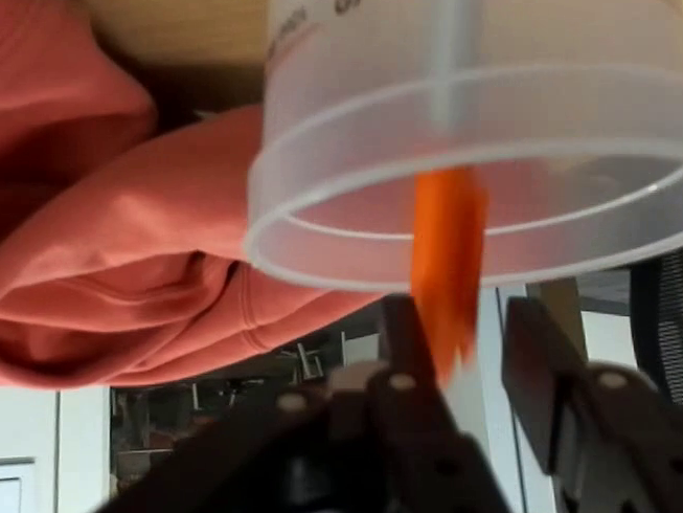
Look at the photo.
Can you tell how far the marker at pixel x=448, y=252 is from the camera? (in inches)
6.5
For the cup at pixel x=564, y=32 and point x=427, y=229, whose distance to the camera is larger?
point x=427, y=229
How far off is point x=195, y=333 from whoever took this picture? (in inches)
15.7
